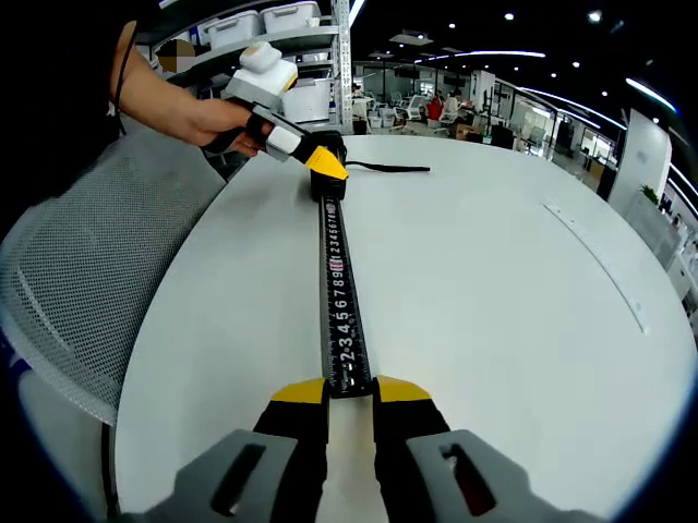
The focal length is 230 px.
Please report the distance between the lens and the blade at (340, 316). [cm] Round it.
About 15 cm.

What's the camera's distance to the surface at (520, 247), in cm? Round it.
About 21 cm.

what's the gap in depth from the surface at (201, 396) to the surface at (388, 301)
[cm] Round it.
About 6 cm.

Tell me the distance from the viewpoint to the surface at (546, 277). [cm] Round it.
About 18 cm.

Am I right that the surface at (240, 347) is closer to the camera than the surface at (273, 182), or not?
Yes.

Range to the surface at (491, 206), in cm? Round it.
About 28 cm.

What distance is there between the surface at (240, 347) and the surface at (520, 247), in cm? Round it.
About 29 cm.

